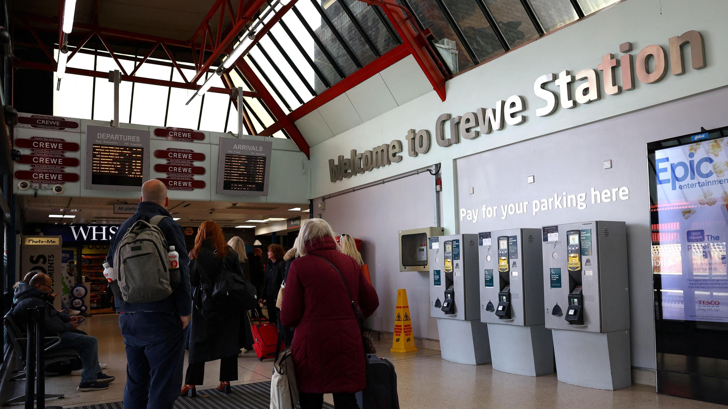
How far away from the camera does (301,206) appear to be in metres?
11.8

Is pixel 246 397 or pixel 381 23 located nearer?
pixel 246 397

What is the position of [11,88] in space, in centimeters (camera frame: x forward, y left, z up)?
(1004, 637, 210)

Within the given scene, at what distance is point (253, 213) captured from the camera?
1282 centimetres

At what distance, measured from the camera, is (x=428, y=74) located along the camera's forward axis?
778cm

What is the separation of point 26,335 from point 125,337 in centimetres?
300

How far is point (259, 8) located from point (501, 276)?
18.0ft

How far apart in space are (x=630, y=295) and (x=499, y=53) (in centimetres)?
339

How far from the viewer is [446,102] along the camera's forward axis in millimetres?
7762

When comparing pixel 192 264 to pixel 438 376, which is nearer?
pixel 192 264

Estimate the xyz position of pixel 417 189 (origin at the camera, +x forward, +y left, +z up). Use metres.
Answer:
(8.34, -0.81, 0.22)

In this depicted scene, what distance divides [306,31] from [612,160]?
6.21 metres

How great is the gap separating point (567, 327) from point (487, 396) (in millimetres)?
1015

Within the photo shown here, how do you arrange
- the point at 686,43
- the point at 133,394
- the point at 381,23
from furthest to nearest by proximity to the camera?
the point at 381,23, the point at 686,43, the point at 133,394

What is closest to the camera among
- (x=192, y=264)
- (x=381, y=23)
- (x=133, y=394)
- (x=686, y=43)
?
(x=133, y=394)

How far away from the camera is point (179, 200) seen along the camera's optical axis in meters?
10.4

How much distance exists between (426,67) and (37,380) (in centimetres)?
586

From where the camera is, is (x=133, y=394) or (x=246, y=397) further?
(x=246, y=397)

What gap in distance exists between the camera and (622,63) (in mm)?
5387

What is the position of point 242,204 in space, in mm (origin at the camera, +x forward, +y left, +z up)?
(11234, 2457, 0)

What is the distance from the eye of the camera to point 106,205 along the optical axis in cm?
1131

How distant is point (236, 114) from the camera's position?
1277cm

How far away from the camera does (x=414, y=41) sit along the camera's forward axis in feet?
25.5
